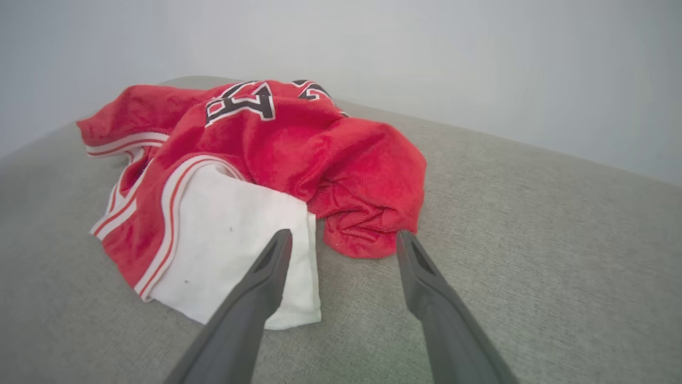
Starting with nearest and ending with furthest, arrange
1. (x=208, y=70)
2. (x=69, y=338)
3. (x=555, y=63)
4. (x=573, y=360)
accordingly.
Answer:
1. (x=573, y=360)
2. (x=69, y=338)
3. (x=555, y=63)
4. (x=208, y=70)

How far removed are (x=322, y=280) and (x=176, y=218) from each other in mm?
103

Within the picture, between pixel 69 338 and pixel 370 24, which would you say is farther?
pixel 370 24

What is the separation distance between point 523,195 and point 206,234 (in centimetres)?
25.5

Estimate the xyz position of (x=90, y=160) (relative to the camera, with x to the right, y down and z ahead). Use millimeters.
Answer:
(-293, -37, 302)

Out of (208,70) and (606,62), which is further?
(208,70)

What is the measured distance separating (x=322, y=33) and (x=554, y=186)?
0.48m

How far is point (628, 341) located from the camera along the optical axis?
0.476 ft

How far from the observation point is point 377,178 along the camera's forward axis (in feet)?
0.61

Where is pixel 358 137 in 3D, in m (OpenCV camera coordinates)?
(0.013, -0.038, 0.185)

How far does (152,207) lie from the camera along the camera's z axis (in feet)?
0.59

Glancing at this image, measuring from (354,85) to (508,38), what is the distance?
0.28 metres

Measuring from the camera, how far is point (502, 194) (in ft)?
0.76

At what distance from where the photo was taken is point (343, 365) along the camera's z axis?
0.479ft

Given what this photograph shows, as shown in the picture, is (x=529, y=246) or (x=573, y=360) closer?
(x=573, y=360)

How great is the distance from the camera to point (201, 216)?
16.6 cm

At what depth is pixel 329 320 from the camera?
16.2 centimetres

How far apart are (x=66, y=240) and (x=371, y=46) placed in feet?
1.68

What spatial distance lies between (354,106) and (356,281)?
0.29m

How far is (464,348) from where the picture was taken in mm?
62

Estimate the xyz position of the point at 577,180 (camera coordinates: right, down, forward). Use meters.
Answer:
(0.234, -0.011, 0.255)

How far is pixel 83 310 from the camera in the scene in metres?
0.18

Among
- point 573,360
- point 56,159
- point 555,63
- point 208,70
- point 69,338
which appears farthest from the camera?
point 208,70
